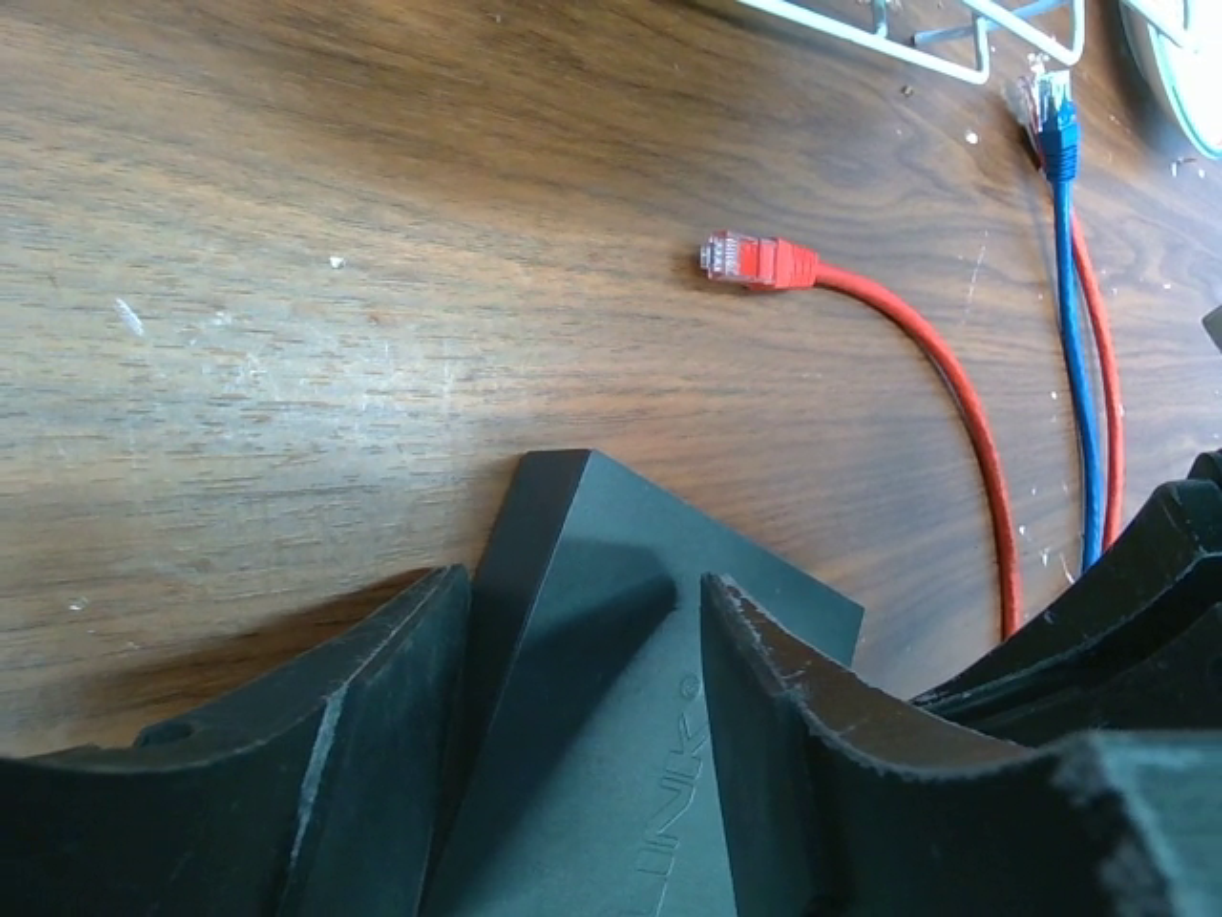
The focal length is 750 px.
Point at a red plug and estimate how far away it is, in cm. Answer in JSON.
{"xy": [753, 262], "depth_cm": 19.5}
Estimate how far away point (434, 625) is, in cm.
11.6
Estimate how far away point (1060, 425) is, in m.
0.335
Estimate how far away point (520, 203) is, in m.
0.164
